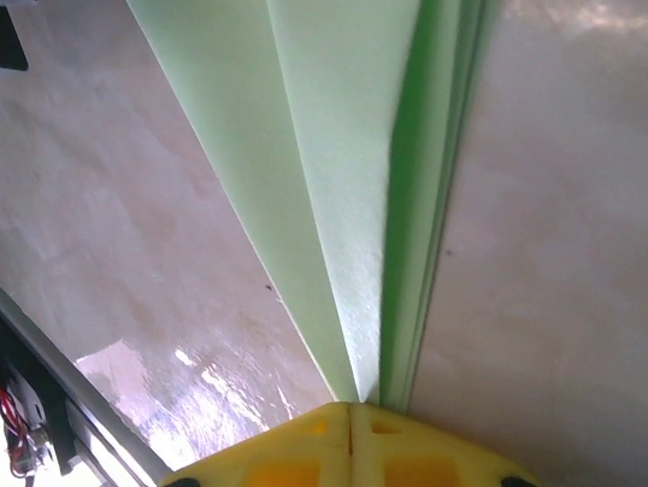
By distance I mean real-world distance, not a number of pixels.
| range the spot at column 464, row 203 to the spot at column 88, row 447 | 25.8 centimeters. |
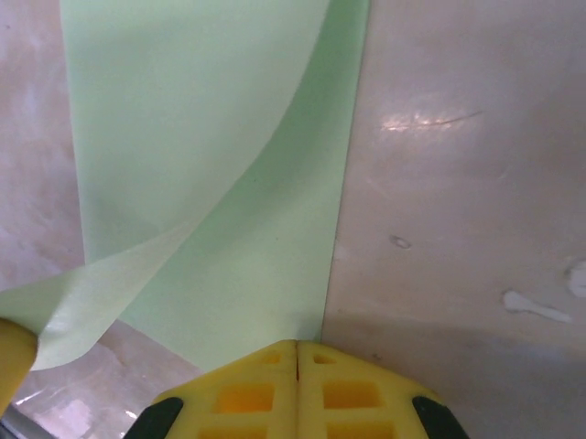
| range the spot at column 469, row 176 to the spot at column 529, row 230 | 1.3 centimeters. |
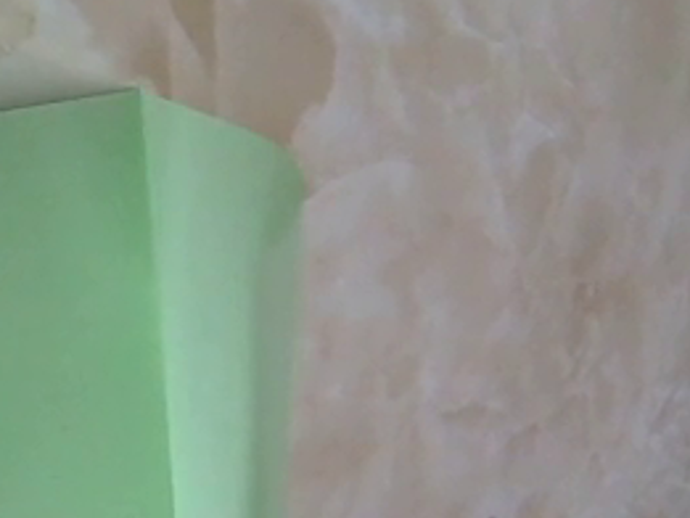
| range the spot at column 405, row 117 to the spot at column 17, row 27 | 8.8 centimeters. |
